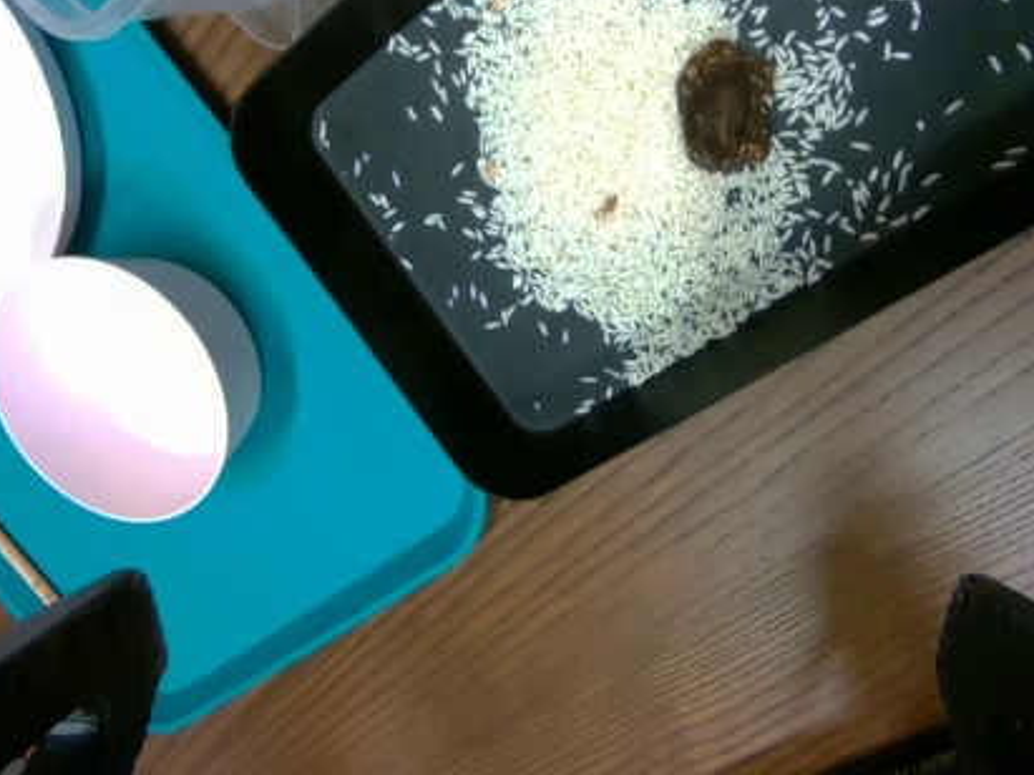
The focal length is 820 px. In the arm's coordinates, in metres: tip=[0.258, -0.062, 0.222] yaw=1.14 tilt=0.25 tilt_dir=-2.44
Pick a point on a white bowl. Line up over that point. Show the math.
White bowl: at (119, 351)
Going straight down, the gripper lands at: (691, 224)
Offset right in the picture ≈ -0.261 m
Offset up in the picture ≈ -0.074 m
Picture right, in the arm's axes = (cos(yaw), sin(yaw)) = (cos(1.14), sin(1.14)) = (0.418, 0.909)
Picture up, in the arm's axes = (-sin(yaw), cos(yaw)) = (-0.909, 0.418)
Move = offset right * picture right + offset up * picture up = -0.261 * (0.418, 0.909) + (-0.074) * (-0.909, 0.418) = (-0.042, -0.268) m
New position = tip + move = (0.258, -0.062) + (-0.042, -0.268) = (0.216, -0.330) m
Distance to move = sqrt((-0.042)^2 + (-0.268)^2) = 0.271 m
Lined up already (within 0.02 m)? 0.271 >= 0.02, so no
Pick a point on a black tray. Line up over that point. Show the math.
Black tray: at (522, 451)
Going straight down, the gripper lands at: (691, 224)
Offset right in the picture ≈ -0.064 m
Offset up in the picture ≈ -0.100 m
Picture right, in the arm's axes = (cos(yaw), sin(yaw)) = (cos(1.14), sin(1.14)) = (0.418, 0.909)
Picture up, in the arm's axes = (-sin(yaw), cos(yaw)) = (-0.909, 0.418)
Move = offset right * picture right + offset up * picture up = -0.064 * (0.418, 0.909) + (-0.100) * (-0.909, 0.418) = (0.064, -0.100) m
New position = tip + move = (0.258, -0.062) + (0.064, -0.100) = (0.322, -0.162) m
Distance to move = sqrt(0.064^2 + (-0.100)^2) = 0.119 m
Lined up already (within 0.02 m)? 0.119 >= 0.02, so no
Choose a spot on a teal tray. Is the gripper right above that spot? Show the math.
Teal tray: at (343, 512)
Going straight down, the gripper lands at: (691, 224)
Offset right in the picture ≈ -0.158 m
Offset up in the picture ≈ -0.151 m
Picture right, in the arm's axes = (cos(yaw), sin(yaw)) = (cos(1.14), sin(1.14)) = (0.418, 0.909)
Picture up, in the arm's axes = (-sin(yaw), cos(yaw)) = (-0.909, 0.418)
Move = offset right * picture right + offset up * picture up = -0.158 * (0.418, 0.909) + (-0.151) * (-0.909, 0.418) = (0.071, -0.207) m
New position = tip + move = (0.258, -0.062) + (0.071, -0.207) = (0.329, -0.269) m
Distance to move = sqrt(0.071^2 + (-0.207)^2) = 0.219 m
Lined up (within 0.02 m)? 0.219 >= 0.02, so no
